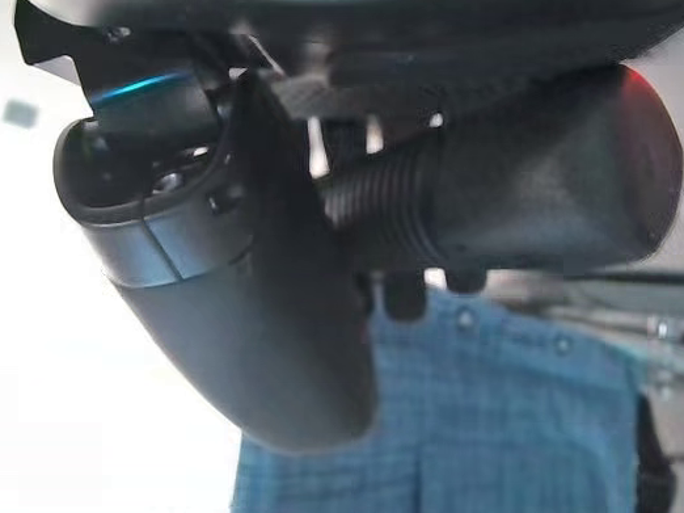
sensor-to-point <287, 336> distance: 7.1 cm
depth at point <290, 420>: 8.3 cm
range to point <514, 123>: 6.2 cm
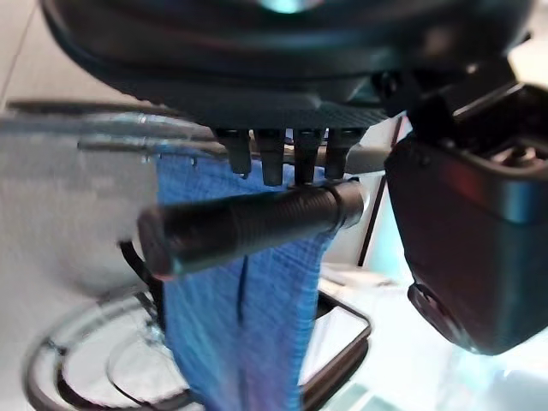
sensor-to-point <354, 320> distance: 62.2 cm
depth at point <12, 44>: 48.9 cm
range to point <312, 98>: 5.6 cm
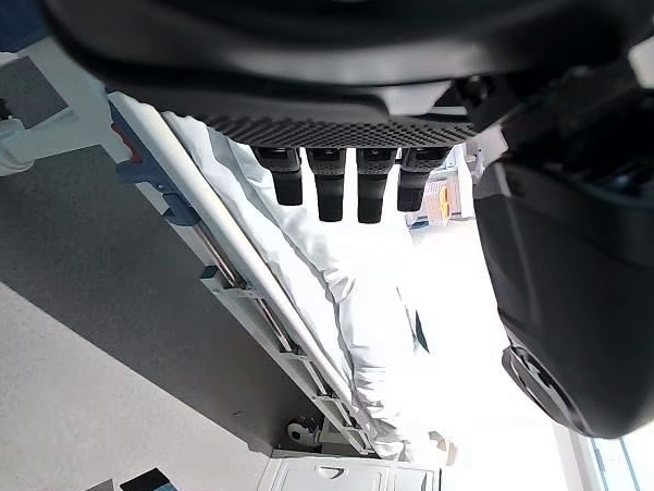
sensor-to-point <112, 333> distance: 73.3 cm
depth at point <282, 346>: 64.9 cm
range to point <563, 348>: 7.0 cm
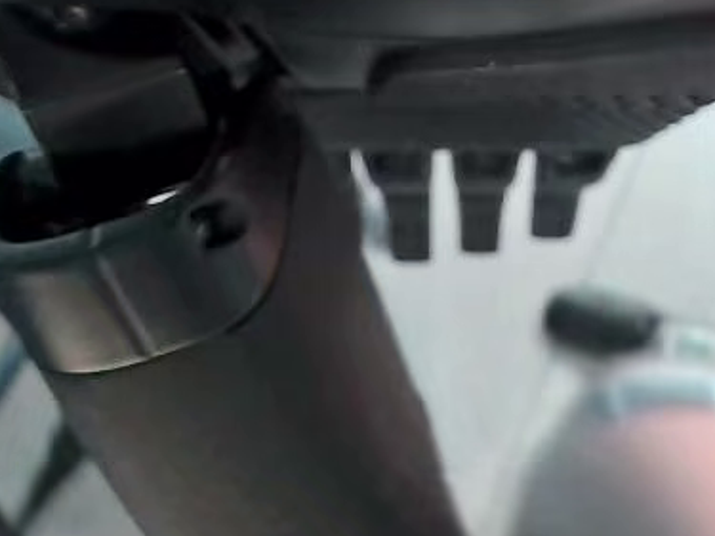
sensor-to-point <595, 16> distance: 5.4 cm
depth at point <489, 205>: 14.6 cm
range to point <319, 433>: 6.8 cm
